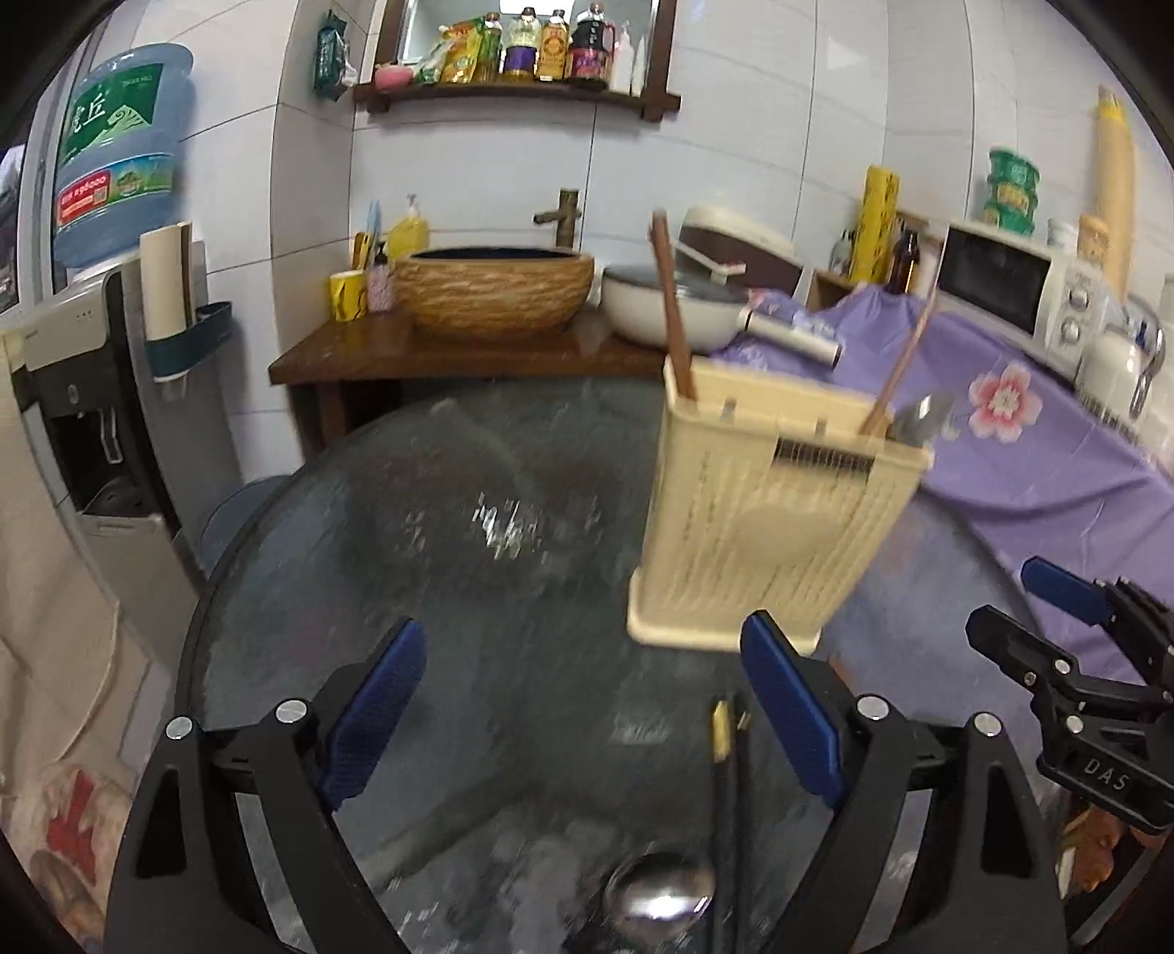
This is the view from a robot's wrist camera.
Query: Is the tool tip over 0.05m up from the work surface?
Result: yes
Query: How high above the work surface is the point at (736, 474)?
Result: about 0.131m
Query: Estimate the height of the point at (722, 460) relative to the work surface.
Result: about 0.137m
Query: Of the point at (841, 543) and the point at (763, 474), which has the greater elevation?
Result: the point at (763, 474)
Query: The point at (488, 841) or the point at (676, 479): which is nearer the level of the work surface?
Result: the point at (488, 841)
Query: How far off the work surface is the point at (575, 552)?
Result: about 0.000m
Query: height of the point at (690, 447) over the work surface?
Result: about 0.141m
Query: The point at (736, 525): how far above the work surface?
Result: about 0.103m
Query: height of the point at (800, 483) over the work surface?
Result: about 0.132m
